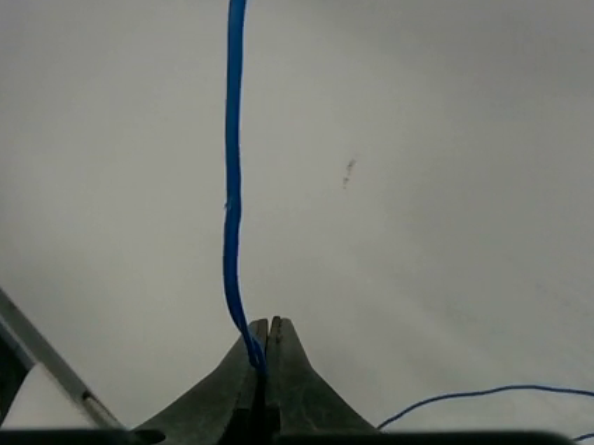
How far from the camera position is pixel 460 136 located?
22.3cm

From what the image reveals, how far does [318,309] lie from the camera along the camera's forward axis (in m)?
0.25

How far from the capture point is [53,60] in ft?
1.15

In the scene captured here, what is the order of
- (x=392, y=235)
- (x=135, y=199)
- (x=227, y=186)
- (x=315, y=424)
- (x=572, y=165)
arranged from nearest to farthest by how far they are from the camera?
(x=315, y=424), (x=572, y=165), (x=392, y=235), (x=227, y=186), (x=135, y=199)

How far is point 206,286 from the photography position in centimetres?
27.9

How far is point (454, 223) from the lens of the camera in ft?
0.72

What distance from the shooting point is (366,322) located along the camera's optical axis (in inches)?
9.28

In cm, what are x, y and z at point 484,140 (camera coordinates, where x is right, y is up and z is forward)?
(7.3, 3.2, 21.8)

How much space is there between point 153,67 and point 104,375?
0.17 metres

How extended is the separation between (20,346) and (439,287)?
0.27 m

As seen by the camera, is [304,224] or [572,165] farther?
[304,224]

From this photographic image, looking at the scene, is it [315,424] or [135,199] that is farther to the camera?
[135,199]

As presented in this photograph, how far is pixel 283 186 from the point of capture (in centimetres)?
26.1

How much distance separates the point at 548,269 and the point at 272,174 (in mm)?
127

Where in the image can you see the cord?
(236, 130)

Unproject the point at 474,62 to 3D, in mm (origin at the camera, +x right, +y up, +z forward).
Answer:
(70, 63, 222)

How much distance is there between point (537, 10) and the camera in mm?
212
